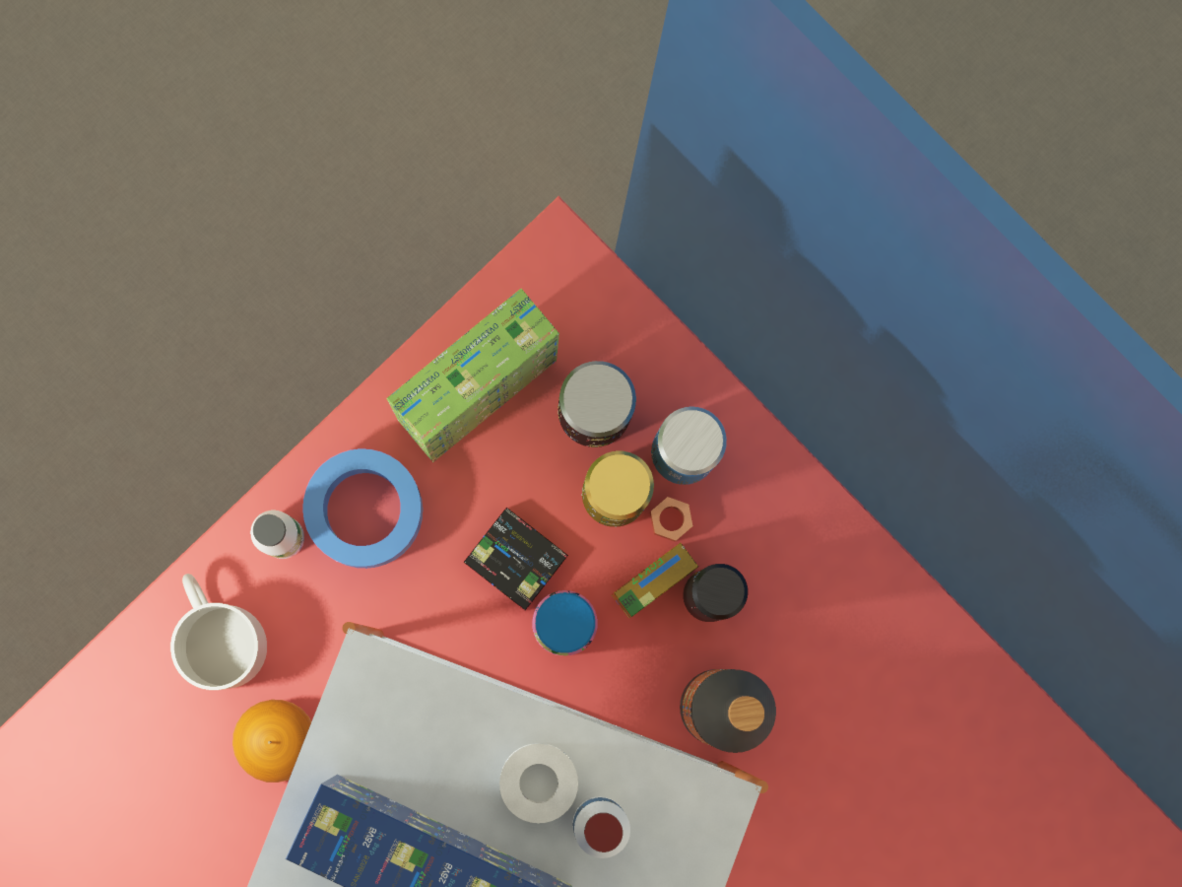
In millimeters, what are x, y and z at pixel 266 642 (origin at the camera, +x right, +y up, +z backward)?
(-323, -197, -2235)

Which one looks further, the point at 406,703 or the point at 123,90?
the point at 123,90

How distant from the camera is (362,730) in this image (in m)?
1.86

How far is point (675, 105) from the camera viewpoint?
2243mm

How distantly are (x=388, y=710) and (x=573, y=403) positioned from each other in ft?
1.39

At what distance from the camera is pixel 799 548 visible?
2.26 metres

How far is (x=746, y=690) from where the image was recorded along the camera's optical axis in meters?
2.02

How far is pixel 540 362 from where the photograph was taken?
2.18 meters

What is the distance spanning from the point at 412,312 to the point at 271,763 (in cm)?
116.9

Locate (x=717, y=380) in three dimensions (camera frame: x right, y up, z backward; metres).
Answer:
(0.128, 0.063, -2.278)

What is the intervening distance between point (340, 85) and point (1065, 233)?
1.07 m

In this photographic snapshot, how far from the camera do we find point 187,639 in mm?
2233

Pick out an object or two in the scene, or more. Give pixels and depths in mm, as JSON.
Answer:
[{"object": "box", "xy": [476, 375], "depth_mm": 2079}, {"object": "can", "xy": [715, 592], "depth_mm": 2123}]

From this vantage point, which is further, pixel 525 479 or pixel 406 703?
pixel 525 479

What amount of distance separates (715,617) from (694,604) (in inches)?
0.94

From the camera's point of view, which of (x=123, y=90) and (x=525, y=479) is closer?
(x=525, y=479)

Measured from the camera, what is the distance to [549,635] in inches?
84.79

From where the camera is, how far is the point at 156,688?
223.2 cm
